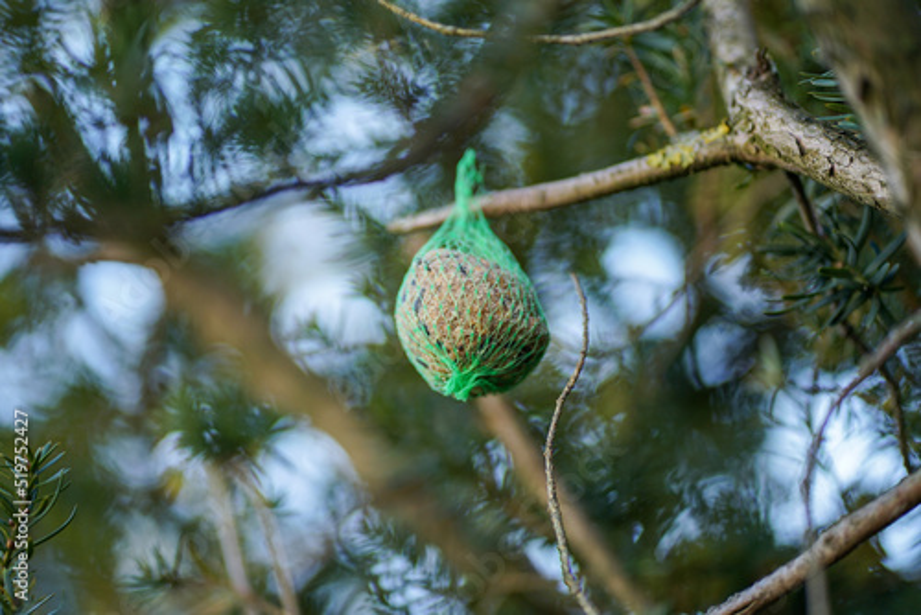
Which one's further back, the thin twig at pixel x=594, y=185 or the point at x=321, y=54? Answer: the point at x=321, y=54
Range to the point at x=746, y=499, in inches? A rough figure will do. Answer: 30 in
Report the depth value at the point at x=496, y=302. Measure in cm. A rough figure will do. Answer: 60 cm
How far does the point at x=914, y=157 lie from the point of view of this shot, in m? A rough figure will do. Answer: 0.36 m
